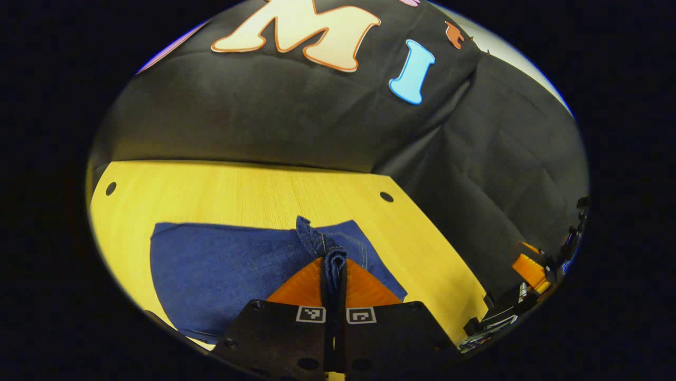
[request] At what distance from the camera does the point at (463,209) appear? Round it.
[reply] Its depth is about 0.75 meters.
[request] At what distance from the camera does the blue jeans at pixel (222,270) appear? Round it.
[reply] Its depth is about 0.17 meters.
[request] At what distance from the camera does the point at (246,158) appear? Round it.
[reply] Its depth is about 0.39 meters.
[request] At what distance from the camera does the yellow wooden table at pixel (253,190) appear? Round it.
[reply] Its depth is about 0.36 meters.
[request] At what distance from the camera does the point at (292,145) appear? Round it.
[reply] Its depth is about 0.42 meters.
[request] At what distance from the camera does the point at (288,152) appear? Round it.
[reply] Its depth is about 0.43 meters.
